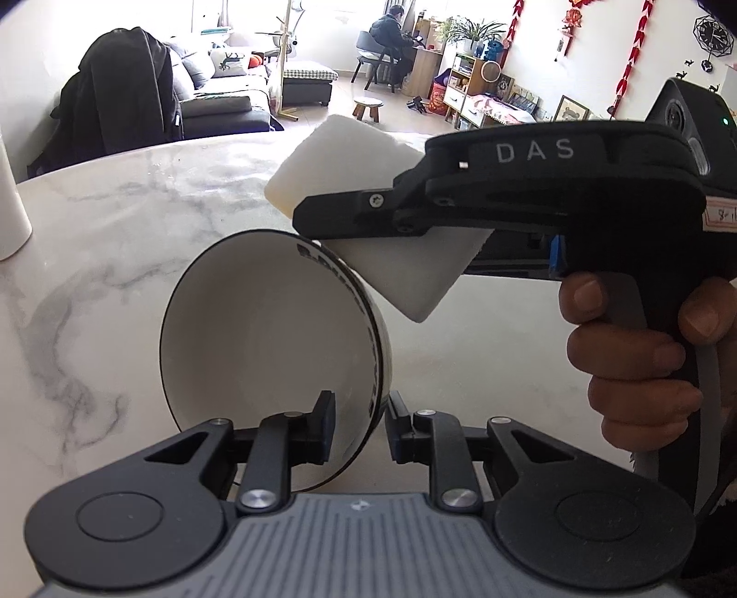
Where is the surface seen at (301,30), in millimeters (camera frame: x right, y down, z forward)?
(-708, -3555, 3089)

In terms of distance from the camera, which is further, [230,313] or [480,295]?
[480,295]

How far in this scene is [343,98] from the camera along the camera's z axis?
3.078 m

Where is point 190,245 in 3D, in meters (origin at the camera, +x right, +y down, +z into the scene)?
(-0.149, -0.064, 0.273)

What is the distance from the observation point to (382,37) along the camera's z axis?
9.988 feet

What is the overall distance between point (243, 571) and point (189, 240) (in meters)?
0.293

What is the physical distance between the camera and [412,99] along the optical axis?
3.498 metres

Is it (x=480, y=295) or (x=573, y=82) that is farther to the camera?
(x=573, y=82)

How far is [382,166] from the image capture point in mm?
133

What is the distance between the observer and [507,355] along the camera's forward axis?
9.78 inches

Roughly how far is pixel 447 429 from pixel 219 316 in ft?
0.376

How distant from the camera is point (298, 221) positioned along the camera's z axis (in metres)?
0.132

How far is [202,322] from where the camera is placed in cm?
15.2

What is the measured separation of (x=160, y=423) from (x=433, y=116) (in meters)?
3.828

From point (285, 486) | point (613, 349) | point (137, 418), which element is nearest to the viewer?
point (285, 486)

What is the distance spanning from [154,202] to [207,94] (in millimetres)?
2015

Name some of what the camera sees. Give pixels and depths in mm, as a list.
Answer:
- marble table [92,258]: 246 mm
- white sponge [396,258]: 128 mm
- white bowl [277,350]: 155 mm

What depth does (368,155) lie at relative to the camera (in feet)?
0.444
